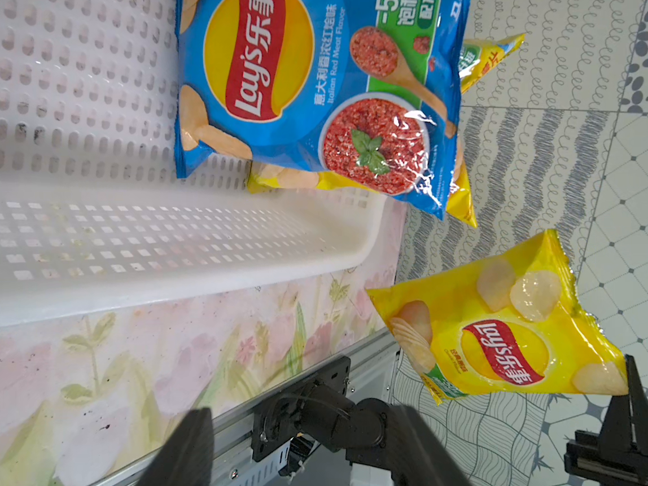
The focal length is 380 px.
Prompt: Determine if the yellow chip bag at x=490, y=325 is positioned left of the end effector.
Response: no

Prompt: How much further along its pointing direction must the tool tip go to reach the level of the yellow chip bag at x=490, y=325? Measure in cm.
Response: I'd say 19.3 centimetres.

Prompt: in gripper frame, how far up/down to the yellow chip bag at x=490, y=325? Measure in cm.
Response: Shift 14.3 centimetres down.

